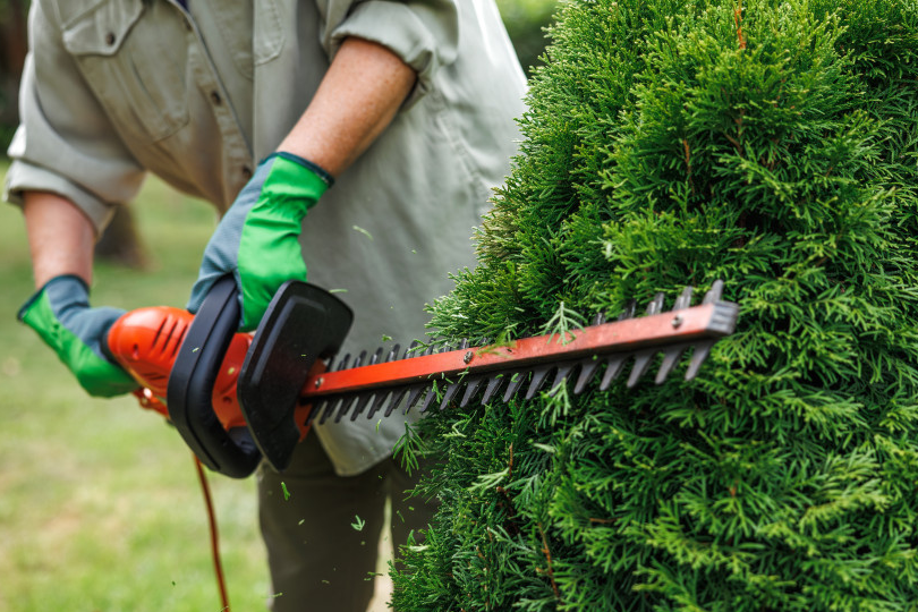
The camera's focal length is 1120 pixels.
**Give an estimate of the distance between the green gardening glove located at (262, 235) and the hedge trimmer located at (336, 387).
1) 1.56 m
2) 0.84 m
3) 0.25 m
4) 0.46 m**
3) 0.25 m

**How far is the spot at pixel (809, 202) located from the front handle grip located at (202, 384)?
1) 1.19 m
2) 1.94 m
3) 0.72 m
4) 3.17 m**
3) 0.72 m

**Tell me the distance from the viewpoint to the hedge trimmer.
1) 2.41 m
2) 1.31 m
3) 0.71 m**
2) 1.31 m

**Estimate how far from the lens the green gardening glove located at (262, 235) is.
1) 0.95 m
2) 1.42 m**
2) 1.42 m

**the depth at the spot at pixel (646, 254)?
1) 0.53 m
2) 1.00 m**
2) 1.00 m

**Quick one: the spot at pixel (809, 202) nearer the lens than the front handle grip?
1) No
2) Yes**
2) Yes

